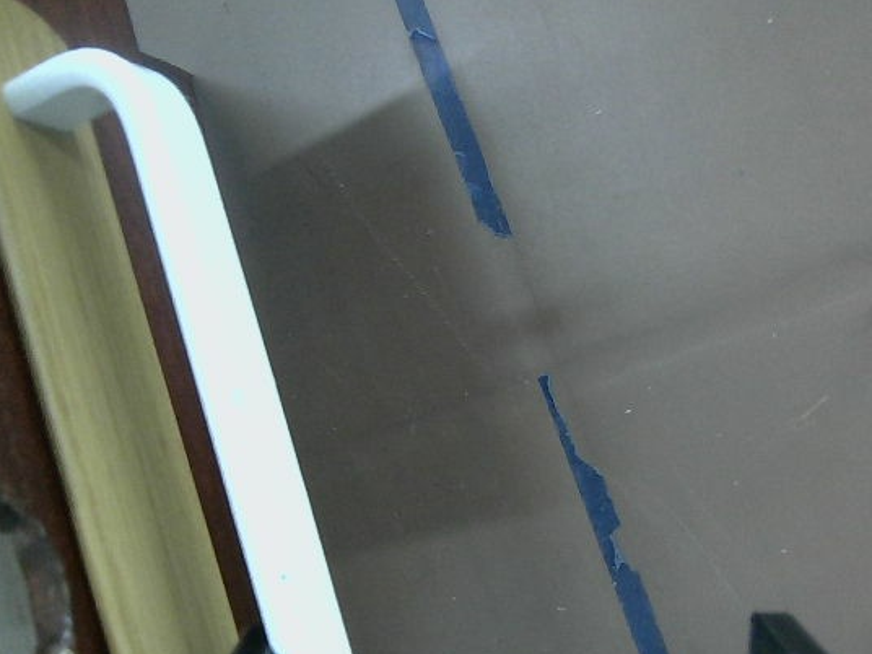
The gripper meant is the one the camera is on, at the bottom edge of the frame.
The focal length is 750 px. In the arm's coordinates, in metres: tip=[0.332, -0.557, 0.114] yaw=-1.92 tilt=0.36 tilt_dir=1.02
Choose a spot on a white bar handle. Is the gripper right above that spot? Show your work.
White bar handle: at (85, 82)
Where the gripper would land: (606, 519)
Offset right in the image ≈ -0.080 m
Offset up in the image ≈ 0.118 m
Image right, in the arm's axes = (cos(yaw), sin(yaw)) = (cos(-1.92), sin(-1.92)) = (-0.342, -0.940)
Image up, in the arm's axes = (-sin(yaw), cos(yaw)) = (0.940, -0.342)
Move = offset right × image right + offset up × image up = -0.080 × (-0.342, -0.940) + 0.118 × (0.940, -0.342) = (0.138, 0.035) m
New position = tip + move = (0.332, -0.557) + (0.138, 0.035) = (0.470, -0.522) m
Length of the move = √(0.138² + 0.035²) = 0.142 m
Lined up (within 0.02 m)? 0.142 ≥ 0.02, so no
